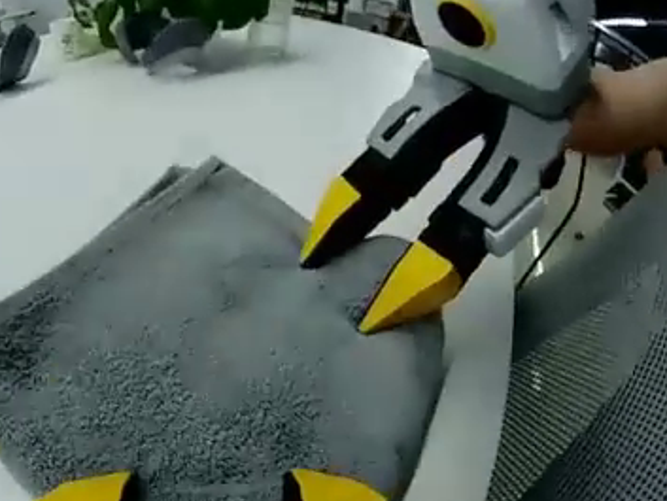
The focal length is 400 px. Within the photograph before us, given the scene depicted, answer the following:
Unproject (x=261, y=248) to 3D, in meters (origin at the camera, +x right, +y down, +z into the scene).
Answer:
(-0.036, -0.001, 0.196)

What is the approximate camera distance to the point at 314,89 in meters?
0.55

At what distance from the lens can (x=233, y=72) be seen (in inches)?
21.91

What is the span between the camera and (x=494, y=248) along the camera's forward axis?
15.6 centimetres

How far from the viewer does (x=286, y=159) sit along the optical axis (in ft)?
1.12

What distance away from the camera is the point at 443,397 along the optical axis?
186 millimetres

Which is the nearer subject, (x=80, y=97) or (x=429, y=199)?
(x=429, y=199)

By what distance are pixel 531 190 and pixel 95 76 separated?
58.9 centimetres

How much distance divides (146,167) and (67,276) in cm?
17.7

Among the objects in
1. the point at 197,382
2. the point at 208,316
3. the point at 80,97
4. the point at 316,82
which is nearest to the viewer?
the point at 197,382

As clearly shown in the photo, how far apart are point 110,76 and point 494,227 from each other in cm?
56.0

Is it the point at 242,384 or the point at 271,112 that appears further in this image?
the point at 271,112

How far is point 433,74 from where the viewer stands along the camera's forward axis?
195 millimetres

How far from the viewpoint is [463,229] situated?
16.1 centimetres

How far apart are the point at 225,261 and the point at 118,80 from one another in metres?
0.45

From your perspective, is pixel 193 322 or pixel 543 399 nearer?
pixel 193 322

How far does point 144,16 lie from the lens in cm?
51.1

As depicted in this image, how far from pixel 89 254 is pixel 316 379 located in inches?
4.41

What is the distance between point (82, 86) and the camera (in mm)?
440

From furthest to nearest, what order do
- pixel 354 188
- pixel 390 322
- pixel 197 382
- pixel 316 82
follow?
pixel 316 82 > pixel 354 188 > pixel 390 322 > pixel 197 382

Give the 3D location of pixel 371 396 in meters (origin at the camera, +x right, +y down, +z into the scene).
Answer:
(0.016, 0.054, 0.145)

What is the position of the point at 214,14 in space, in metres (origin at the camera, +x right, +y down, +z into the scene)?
(-0.159, -0.376, 0.530)

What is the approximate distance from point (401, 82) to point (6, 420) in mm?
800
